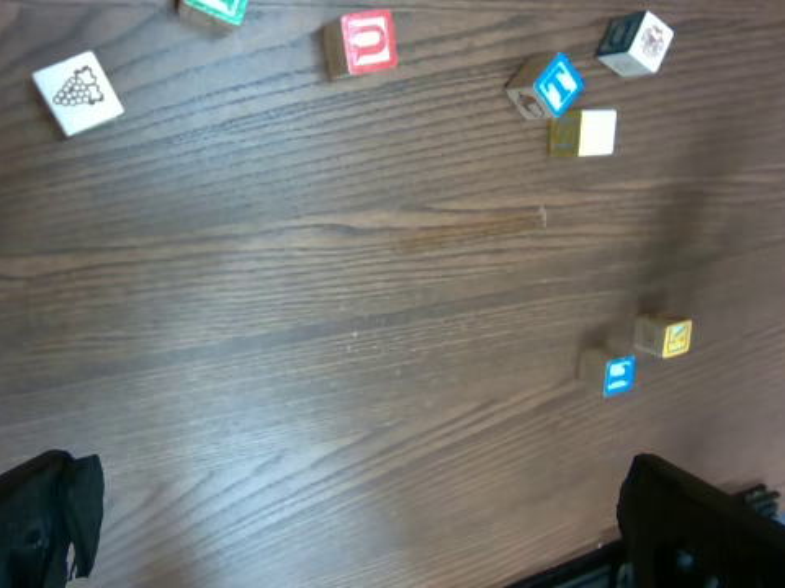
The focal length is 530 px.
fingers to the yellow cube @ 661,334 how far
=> 17.5 inches
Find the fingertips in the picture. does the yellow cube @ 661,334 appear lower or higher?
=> higher
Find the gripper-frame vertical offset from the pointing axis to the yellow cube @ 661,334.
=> down by 6.0 inches
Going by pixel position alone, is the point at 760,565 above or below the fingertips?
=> below
